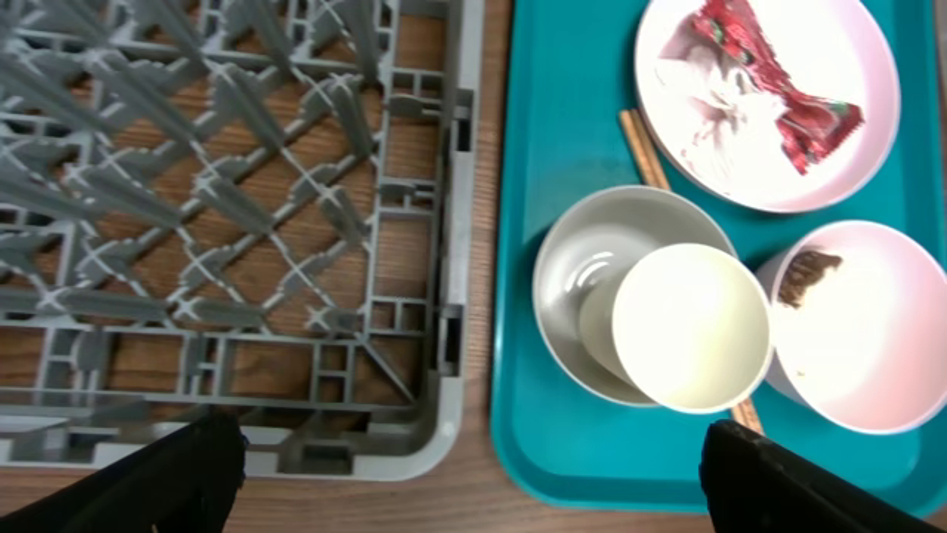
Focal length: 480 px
The small pale pink bowl seen at (895, 397) within 20 centimeters of the fingers' ends?

nope

Which way must you shift to be aligned with the white cup: left or right? Tell me briefly.

Hmm, right.

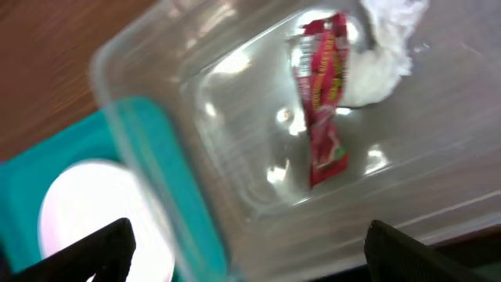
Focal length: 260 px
The red wrapper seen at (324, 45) within 36 centimeters of the fingers' ends?

yep

